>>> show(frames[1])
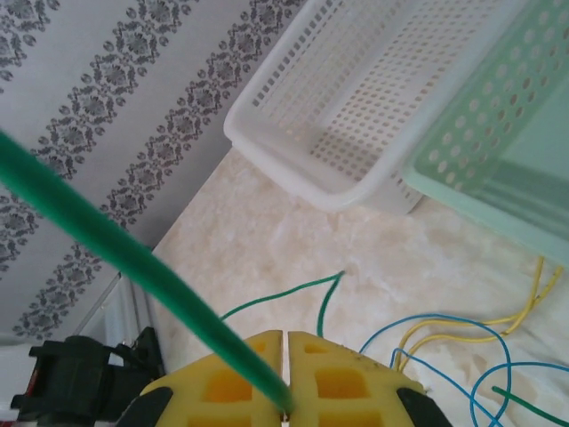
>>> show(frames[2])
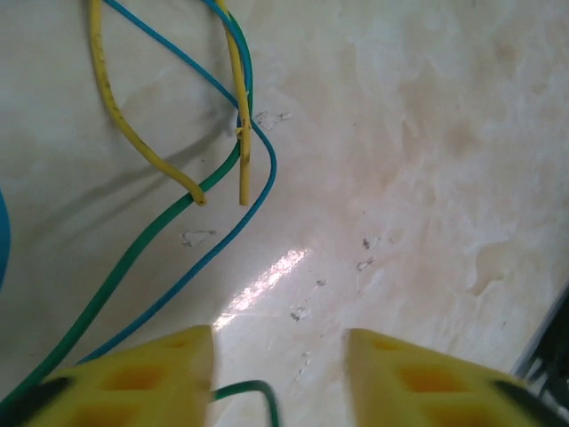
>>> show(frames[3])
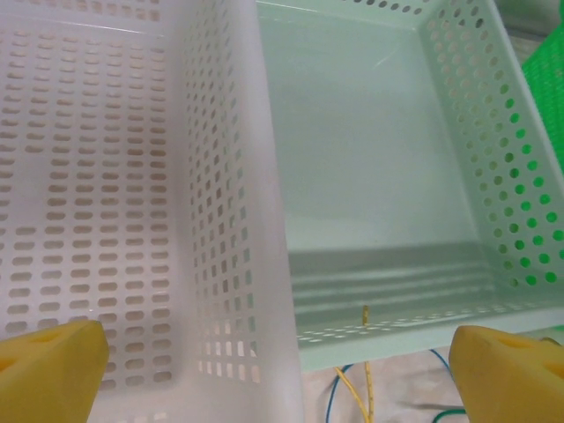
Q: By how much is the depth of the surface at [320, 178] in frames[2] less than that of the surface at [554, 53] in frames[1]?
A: 11 cm
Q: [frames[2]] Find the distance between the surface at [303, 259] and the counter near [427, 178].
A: 8 cm
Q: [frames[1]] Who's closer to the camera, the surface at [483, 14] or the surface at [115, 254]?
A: the surface at [115, 254]
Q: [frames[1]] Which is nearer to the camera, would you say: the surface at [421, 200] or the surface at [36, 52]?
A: the surface at [421, 200]
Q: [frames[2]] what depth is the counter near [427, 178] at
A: 18 cm
